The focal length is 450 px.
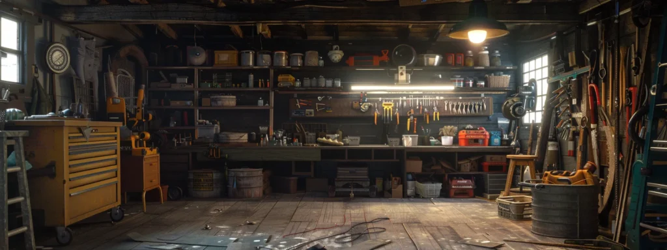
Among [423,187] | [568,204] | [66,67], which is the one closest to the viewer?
[568,204]

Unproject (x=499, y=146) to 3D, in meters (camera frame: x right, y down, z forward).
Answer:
(2.82, 0.36, 7.68)

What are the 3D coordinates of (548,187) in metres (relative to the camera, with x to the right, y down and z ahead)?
(2.18, 0.64, 4.60)

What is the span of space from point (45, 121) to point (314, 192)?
4.62 m

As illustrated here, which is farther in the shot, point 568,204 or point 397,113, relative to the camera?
point 397,113

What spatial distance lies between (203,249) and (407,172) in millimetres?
4152

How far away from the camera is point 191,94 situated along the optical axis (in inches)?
330

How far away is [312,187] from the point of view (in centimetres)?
797

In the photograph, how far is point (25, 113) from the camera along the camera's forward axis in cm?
535

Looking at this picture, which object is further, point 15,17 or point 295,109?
point 295,109

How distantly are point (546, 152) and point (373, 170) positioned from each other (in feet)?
9.82

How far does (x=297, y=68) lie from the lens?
8.05 metres

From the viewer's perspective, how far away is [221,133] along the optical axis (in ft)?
25.6

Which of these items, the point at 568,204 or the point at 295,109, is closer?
the point at 568,204

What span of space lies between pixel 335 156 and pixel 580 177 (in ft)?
13.9

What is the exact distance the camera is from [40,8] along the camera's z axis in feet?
18.7

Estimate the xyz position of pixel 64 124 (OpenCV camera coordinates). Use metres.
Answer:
(-2.50, 0.00, 4.21)

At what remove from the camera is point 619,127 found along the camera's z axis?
16.1ft

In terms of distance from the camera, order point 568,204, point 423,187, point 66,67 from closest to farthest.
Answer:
point 568,204 < point 66,67 < point 423,187

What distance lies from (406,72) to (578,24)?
283 centimetres

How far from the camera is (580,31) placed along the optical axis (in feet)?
19.7

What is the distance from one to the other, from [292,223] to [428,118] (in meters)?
3.88

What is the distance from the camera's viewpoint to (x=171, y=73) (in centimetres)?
833
